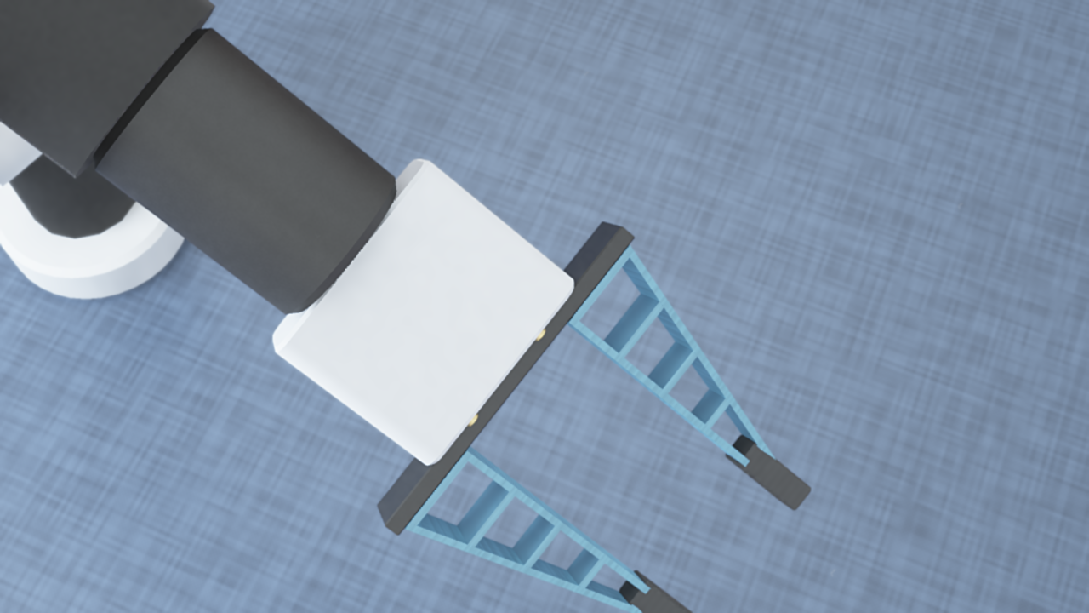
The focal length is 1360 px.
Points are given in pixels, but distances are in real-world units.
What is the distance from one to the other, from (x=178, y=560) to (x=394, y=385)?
38.0cm

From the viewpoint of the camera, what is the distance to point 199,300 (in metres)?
0.813

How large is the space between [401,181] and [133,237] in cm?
41.4

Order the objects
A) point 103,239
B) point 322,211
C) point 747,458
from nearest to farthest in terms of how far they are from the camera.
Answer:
point 322,211
point 747,458
point 103,239

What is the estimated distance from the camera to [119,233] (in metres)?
0.793

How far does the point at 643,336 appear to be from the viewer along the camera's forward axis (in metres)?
0.801

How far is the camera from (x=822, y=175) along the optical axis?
2.783ft

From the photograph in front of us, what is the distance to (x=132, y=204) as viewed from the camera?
800 mm

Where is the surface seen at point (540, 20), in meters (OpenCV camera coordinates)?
(-0.003, -0.189, 0.901)

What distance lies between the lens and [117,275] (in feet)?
2.606

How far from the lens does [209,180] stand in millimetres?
385

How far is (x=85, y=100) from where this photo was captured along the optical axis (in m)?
0.371

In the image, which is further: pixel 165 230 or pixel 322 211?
pixel 165 230

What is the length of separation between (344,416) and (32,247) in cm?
20.6

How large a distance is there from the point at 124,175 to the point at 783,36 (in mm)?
593

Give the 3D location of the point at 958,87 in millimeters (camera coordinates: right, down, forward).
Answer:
(266, -141, 877)

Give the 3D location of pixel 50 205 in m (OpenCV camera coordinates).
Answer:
(-0.274, -0.056, 0.757)

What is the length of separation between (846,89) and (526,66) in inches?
8.15

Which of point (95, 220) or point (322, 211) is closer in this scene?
point (322, 211)

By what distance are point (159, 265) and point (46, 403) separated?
0.102 m

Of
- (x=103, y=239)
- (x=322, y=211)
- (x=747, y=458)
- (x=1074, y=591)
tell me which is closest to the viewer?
(x=322, y=211)

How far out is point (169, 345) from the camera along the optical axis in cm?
80.0

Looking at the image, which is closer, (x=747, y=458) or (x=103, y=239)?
(x=747, y=458)
